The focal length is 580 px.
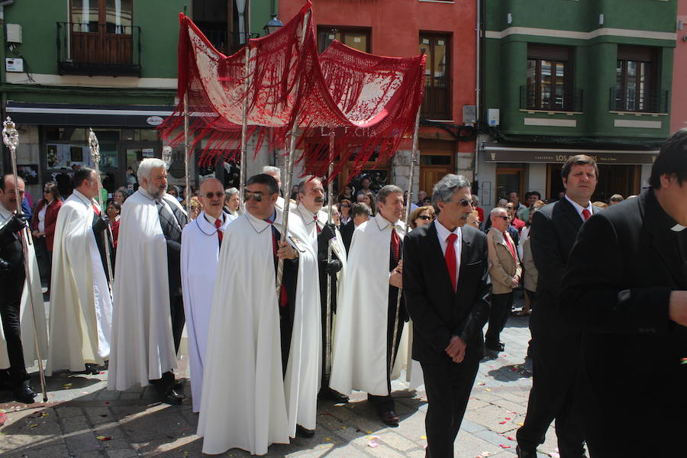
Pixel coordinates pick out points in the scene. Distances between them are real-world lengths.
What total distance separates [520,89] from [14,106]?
1320cm

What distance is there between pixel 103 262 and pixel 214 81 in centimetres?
256

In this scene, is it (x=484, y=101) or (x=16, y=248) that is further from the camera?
(x=484, y=101)

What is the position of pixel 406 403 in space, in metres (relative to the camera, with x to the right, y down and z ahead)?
(0.55, 1.53, 5.07)

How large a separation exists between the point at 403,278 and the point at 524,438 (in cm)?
125

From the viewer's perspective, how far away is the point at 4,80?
13.6 meters

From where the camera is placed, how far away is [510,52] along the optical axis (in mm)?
16531

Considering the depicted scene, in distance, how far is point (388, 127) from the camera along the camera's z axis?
457 centimetres

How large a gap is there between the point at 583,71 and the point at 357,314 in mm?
15224

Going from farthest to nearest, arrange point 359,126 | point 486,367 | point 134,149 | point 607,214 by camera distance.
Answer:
point 134,149
point 486,367
point 359,126
point 607,214

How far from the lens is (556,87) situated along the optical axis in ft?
57.2

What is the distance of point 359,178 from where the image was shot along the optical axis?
1486cm

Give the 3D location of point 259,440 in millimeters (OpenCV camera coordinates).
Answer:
(-562, 1411, 3854)

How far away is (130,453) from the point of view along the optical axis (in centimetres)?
398

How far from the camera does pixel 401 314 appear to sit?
504 cm

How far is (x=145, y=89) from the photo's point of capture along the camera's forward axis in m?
14.2

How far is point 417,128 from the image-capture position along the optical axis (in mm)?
4801

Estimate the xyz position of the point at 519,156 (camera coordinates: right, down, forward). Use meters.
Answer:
(5.02, -2.06, 16.50)

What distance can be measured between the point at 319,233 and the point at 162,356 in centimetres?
175

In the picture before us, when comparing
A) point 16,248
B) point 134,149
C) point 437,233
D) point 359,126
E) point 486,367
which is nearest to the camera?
point 437,233

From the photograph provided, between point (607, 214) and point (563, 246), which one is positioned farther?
point (563, 246)

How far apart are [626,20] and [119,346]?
1762 cm

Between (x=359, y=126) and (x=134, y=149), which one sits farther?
(x=134, y=149)
